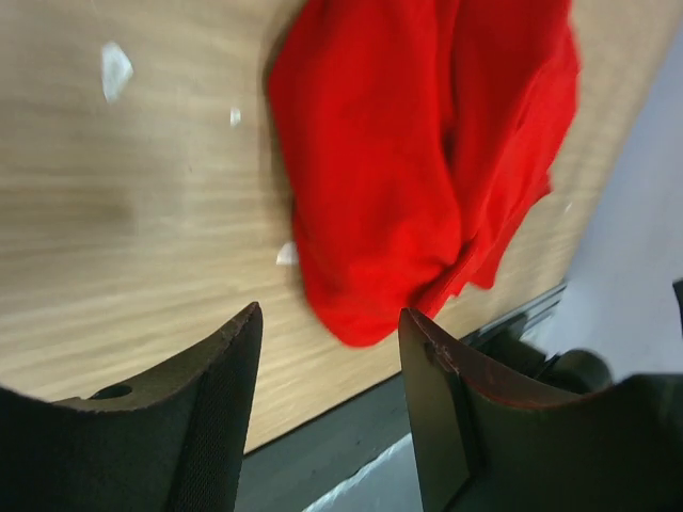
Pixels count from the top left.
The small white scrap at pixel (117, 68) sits 10.6 cm from the gripper's fingertips.
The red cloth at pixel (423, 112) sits 9.5 cm from the gripper's fingertips.
